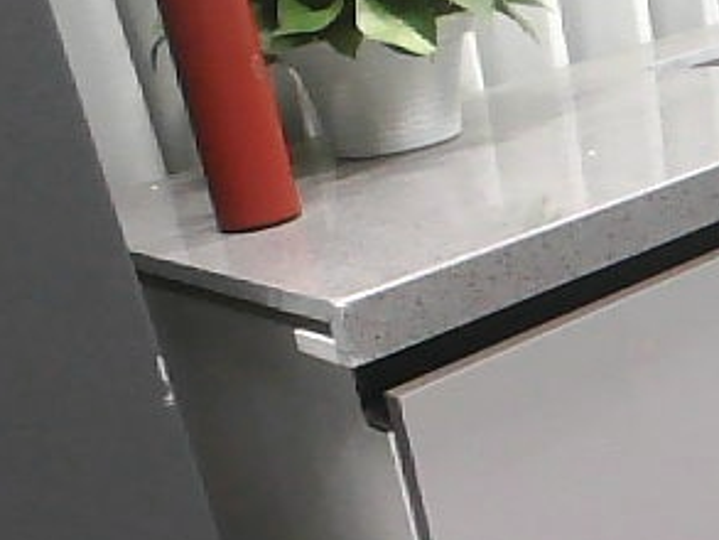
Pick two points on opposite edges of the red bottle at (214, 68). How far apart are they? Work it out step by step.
Actual size ≈ 6.4 cm
Edges: (180, 78), (260, 56)
Apparent size = √((260 − 180)² + (78 − 56)²) = 83 px
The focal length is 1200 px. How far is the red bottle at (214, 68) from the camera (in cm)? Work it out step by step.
Depth = focal length × actual size / apparent size = 1200 × 6.4 / 83 = 92.5 cm
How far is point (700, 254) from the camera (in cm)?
93.9
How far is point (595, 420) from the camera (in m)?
0.877
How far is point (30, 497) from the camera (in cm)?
54.3
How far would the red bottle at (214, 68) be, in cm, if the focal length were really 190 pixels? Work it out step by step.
Depth = focal length × actual size / apparent size = 190 × 6.4 / 83 = 14.7 cm
